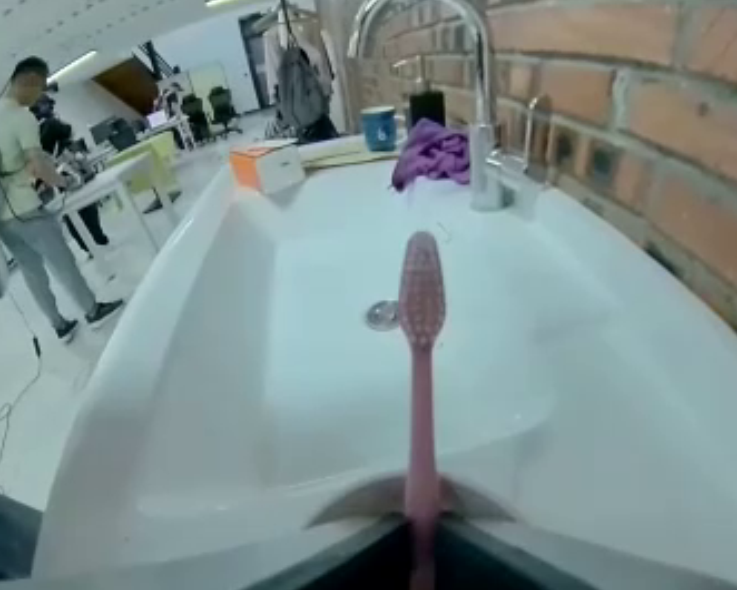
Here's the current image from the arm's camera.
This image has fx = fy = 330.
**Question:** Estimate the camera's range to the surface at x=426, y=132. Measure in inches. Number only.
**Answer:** 21.8

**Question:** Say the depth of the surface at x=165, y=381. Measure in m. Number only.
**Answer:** 0.286

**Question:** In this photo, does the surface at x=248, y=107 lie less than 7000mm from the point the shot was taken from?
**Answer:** yes

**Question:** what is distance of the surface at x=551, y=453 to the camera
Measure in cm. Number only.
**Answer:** 16.4

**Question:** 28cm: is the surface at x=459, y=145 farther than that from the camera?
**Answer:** yes

